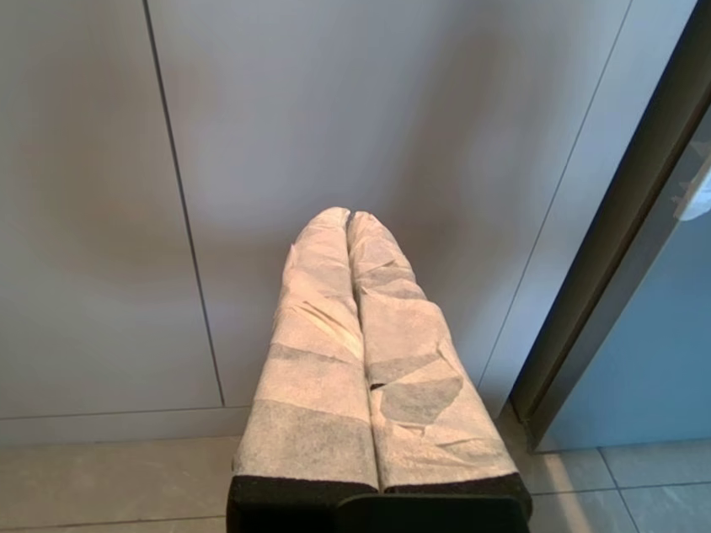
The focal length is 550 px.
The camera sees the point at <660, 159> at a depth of 674 millimeters.
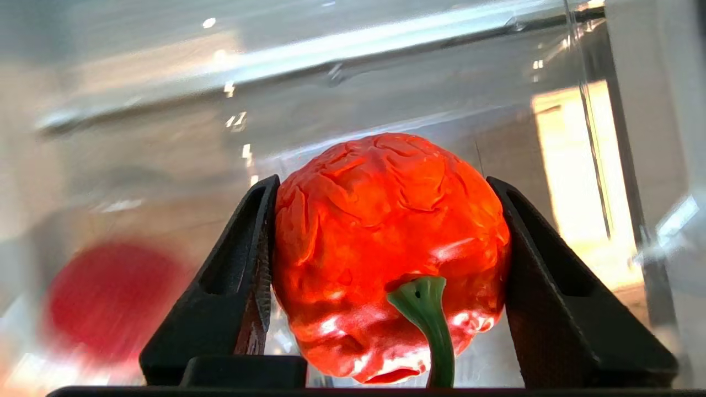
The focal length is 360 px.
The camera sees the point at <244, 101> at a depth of 317 millimeters.
